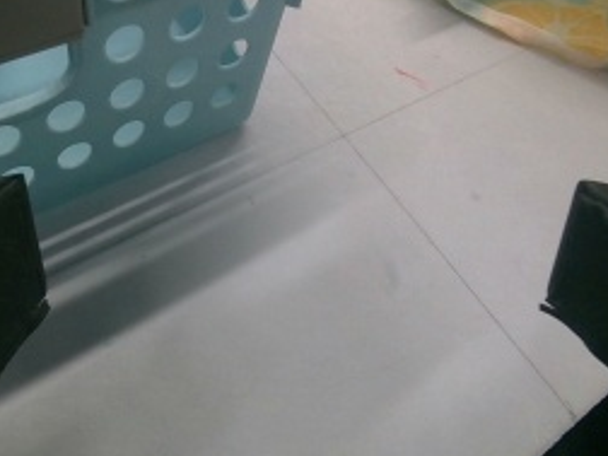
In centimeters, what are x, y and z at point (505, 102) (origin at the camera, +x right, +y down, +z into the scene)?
(7.5, -4.7, 20.6)

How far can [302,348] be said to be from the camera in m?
0.140

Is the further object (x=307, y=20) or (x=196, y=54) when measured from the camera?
(x=307, y=20)

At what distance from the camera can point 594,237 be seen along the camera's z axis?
0.257 feet

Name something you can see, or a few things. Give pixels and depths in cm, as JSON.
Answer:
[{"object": "blue basket", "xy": [148, 88], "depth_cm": 12.2}]

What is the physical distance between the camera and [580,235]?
0.265 ft

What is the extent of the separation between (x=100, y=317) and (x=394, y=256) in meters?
0.086

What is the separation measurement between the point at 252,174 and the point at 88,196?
0.049m

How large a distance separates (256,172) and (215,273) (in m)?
0.037

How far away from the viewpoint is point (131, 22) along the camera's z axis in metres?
0.101

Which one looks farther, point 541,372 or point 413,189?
point 413,189

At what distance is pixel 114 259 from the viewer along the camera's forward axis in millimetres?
139

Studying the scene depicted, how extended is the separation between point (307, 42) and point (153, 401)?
13.9cm

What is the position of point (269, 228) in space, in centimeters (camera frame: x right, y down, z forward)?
(-1.1, 0.0, 15.5)

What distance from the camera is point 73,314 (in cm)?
12.9

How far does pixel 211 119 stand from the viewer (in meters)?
0.154

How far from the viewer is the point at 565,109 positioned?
21.1 cm

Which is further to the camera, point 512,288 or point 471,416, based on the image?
point 512,288
